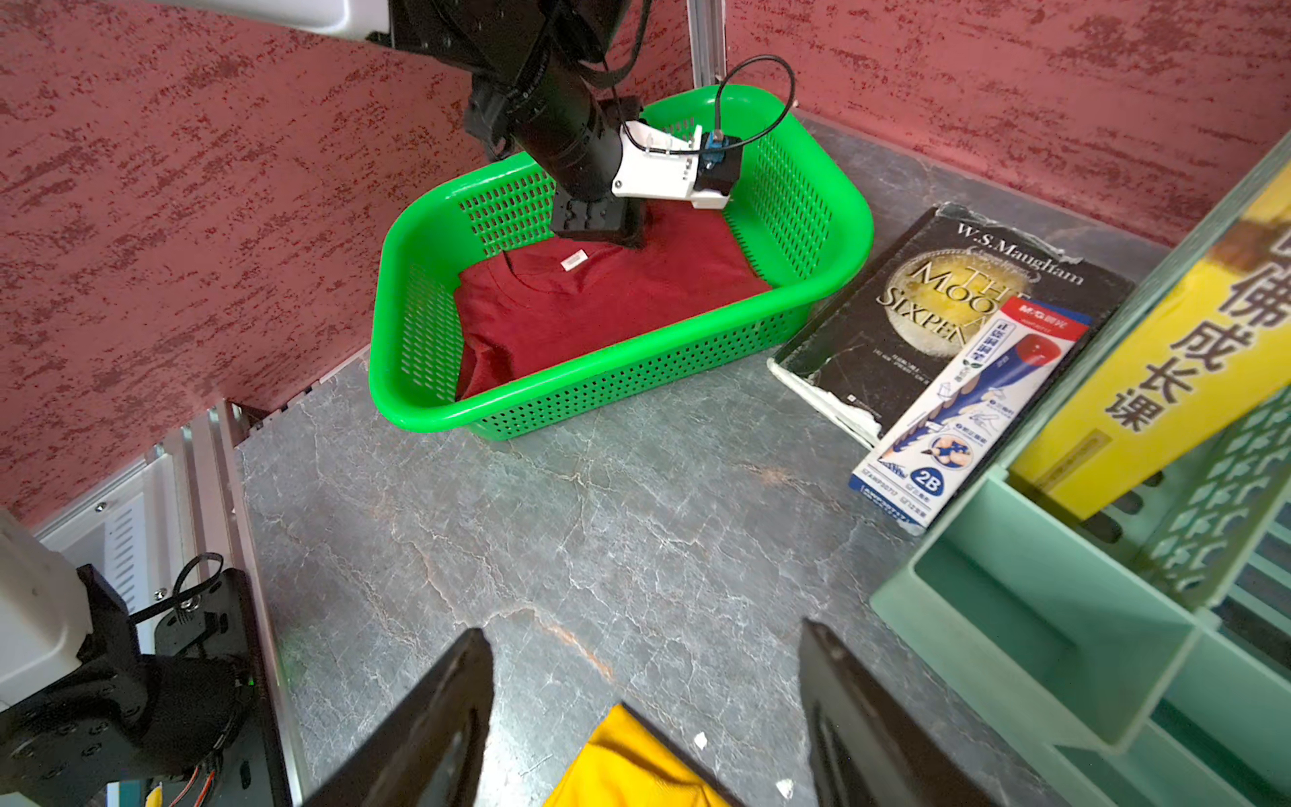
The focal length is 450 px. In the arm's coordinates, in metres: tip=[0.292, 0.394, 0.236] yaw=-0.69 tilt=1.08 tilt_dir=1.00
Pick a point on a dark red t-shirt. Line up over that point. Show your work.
Dark red t-shirt: pixel (540, 315)
Where the gripper would land: (718, 707)
Offset right in the picture: about -0.138 m
Offset up in the picture: about 0.290 m
Picture right, in the arm's axes = (cos(yaw), sin(yaw)) = (cos(-0.69), sin(-0.69)) = (0.771, -0.637)
Picture up, in the arm's axes = (-sin(yaw), cos(yaw)) = (0.637, 0.771)
Move = offset right * picture right + offset up * picture up = -0.138 * (0.771, -0.637) + 0.290 * (0.637, 0.771) = (0.078, 0.311) m
Target = tip + move = (0.292, 0.394) + (0.078, 0.311) = (0.370, 0.705) m
Distance to move = sqrt(0.078^2 + 0.311^2) = 0.321 m
Already lined up (within 0.02 m)? 0.321 >= 0.02, so no
